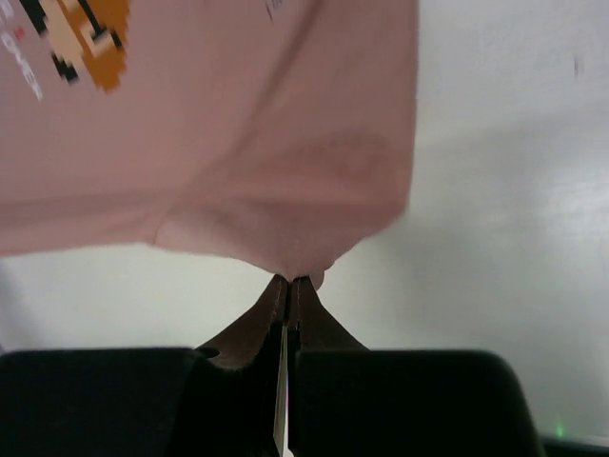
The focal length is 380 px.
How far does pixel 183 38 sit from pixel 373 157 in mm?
151

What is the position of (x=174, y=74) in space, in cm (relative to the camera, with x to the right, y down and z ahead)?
(-9.4, -11.2, 26.6)

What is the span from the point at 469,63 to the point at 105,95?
274 millimetres

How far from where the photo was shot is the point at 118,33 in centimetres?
27.1

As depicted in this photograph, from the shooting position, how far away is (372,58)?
0.21m

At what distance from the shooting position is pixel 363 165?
23.5 cm

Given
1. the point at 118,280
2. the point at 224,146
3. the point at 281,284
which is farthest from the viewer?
the point at 118,280

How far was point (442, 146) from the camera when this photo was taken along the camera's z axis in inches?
8.41

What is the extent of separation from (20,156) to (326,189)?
34.8 centimetres

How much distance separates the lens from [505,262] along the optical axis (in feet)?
0.75

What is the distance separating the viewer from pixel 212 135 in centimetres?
27.1

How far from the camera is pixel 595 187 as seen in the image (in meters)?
0.19

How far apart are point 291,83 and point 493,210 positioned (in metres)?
0.14

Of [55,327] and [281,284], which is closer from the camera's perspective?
[281,284]

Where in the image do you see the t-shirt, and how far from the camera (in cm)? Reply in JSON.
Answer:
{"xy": [219, 124], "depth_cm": 26.4}

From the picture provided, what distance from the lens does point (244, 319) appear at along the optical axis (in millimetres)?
98

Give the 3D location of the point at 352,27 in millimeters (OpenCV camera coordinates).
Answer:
(25, -110, 202)

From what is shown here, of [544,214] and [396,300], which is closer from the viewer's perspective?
[544,214]
